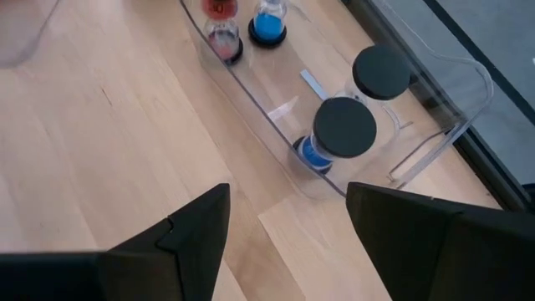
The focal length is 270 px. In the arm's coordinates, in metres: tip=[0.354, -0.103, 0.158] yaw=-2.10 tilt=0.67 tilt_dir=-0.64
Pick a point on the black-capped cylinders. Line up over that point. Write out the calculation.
Black-capped cylinders: at (344, 126)
Going straight down, the gripper lands at: (262, 219)
Error right in the image ≈ 0.052 m
Error up in the image ≈ 0.059 m
Image right, in the arm's axes = (cos(yaw), sin(yaw)) = (cos(-2.10), sin(-2.10)) = (-0.505, -0.863)
Image up, in the arm's axes = (-sin(yaw), cos(yaw)) = (0.863, -0.505)
Move = error right * image right + error up * image up = 0.052 * (-0.505, -0.863) + 0.059 * (0.863, -0.505) = (0.025, -0.075) m
Goal = tip + move = (0.354, -0.103) + (0.025, -0.075) = (0.379, -0.178) m
Distance to move = sqrt(0.025^2 + (-0.075)^2) = 0.079 m
Already lined up (within 0.02 m)? 0.079 >= 0.02, so no
